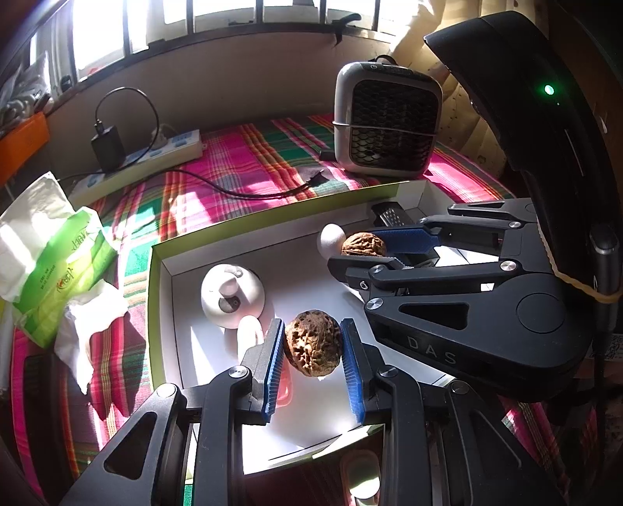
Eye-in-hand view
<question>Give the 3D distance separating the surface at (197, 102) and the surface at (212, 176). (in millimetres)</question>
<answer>about 270 mm</answer>
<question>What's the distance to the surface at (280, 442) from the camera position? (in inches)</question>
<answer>about 4.0 in</answer>
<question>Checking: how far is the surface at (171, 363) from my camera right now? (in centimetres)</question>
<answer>about 11.4 cm</answer>
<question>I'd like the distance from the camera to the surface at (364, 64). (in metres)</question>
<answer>about 0.171 m</answer>
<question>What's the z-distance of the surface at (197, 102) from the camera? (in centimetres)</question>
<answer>about 36.5 cm</answer>
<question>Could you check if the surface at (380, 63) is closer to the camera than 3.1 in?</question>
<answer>no</answer>
